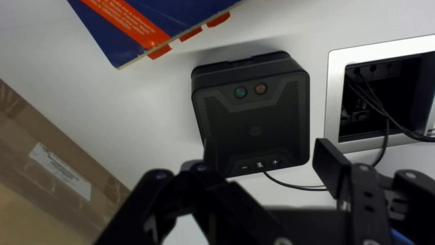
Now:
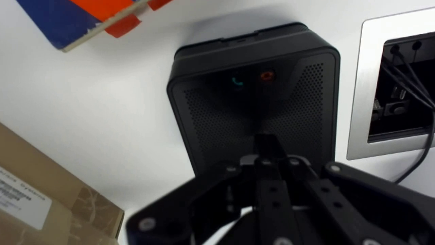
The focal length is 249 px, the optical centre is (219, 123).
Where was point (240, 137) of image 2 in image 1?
[241, 132]
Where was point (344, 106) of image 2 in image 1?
[318, 113]
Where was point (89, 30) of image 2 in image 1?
[138, 55]
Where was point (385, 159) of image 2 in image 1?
[353, 156]
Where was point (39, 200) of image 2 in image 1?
[83, 181]
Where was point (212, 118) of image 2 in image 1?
[222, 118]
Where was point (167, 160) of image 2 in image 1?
[179, 155]
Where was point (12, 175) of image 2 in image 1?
[64, 161]
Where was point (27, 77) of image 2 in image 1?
[78, 86]
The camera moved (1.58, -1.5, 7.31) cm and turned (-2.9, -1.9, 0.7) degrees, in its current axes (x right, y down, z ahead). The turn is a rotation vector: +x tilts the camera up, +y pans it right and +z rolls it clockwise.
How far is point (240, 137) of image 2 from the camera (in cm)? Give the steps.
Match in image 1: (241, 132)
Lens distortion: small
With the camera's turn undone = (241, 132) rotated by (2.9, 1.9, -0.7) degrees = (249, 119)
Parallax in y = 119 - 137 = -18 px
Pixels from centre = 119 - 123 = -4 px
Depth = (focal length × move down - pixels from centre × move ahead) / parallax = (249 × (-1.5) - (-4) × 7.31) / (-18) = (-373.5 - (-29.24)) / (-18) = -344.26 / (-18) = 19.1 cm
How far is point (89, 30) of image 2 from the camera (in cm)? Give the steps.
Match in image 1: (138, 55)
Lens distortion: small
With the camera's turn undone = (138, 55) rotated by (2.9, 1.9, -0.7) degrees = (145, 43)
Parallax in x = 145 - 89 = 56 px
Pixels from centre = 145 - 219 = -74 px
Depth = (focal length × move right - pixels from centre × move ahead) / parallax = (249 × 1.58 - (-74) × 7.31) / 56 = (393.42 - (-540.94)) / 56 = 934.36 / 56 = 16.7 cm
